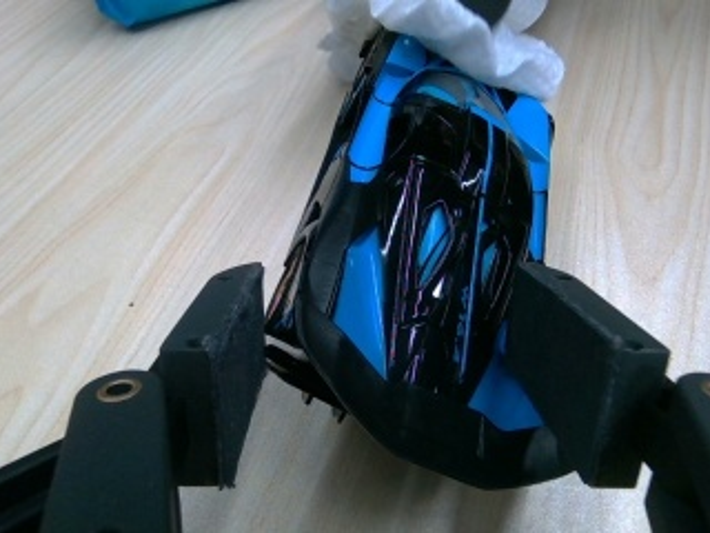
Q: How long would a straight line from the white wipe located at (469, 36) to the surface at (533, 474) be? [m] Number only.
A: 0.10
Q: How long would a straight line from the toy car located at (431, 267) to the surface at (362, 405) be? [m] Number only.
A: 0.03
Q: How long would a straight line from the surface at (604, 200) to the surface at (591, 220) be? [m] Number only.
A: 0.01
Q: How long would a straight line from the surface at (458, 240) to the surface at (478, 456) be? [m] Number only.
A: 0.04
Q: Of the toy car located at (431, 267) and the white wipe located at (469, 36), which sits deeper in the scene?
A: white wipe
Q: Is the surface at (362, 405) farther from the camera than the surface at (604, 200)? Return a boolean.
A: False
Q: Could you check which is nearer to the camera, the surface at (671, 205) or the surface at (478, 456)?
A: surface at (478, 456)
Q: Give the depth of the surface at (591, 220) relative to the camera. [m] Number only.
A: 0.16
